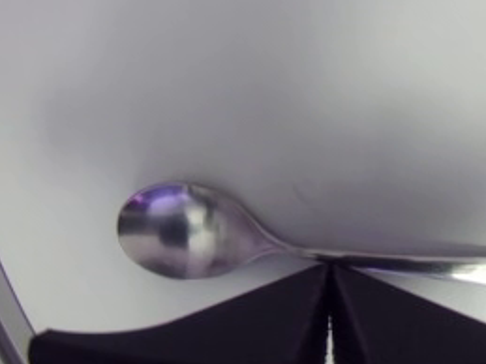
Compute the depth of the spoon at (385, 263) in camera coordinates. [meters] around 0.107 metres
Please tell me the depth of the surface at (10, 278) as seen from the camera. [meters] around 0.178 metres
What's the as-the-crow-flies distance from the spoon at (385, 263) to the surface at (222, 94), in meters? around 0.066 metres
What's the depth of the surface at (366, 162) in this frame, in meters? around 0.107 metres
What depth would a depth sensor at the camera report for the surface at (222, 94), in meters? around 0.122 metres
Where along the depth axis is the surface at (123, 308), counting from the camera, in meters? around 0.148 metres
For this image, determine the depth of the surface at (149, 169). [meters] around 0.135 metres
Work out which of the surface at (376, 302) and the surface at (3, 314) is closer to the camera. the surface at (376, 302)
